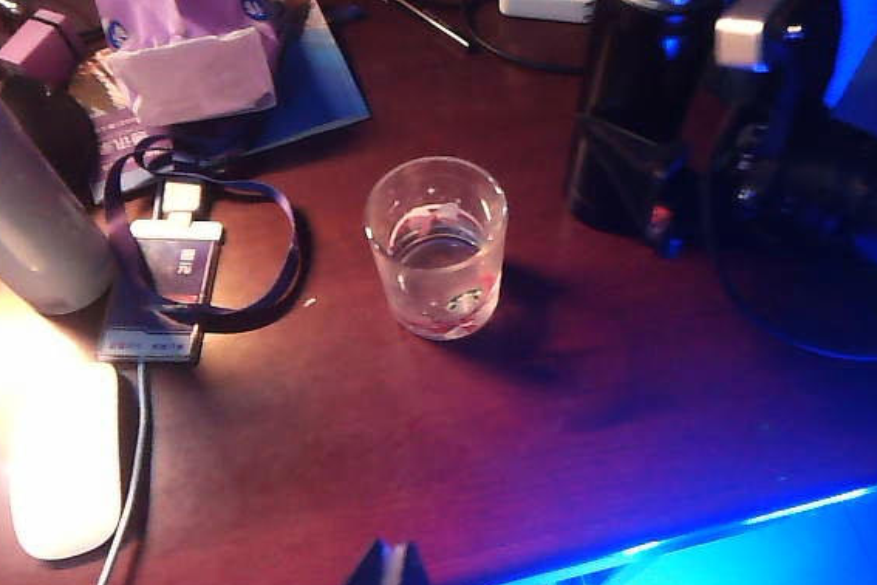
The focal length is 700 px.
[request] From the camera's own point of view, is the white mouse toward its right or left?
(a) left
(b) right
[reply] (a) left
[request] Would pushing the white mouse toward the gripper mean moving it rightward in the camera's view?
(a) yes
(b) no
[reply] (a) yes
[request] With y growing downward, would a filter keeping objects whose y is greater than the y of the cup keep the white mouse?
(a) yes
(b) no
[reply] (a) yes
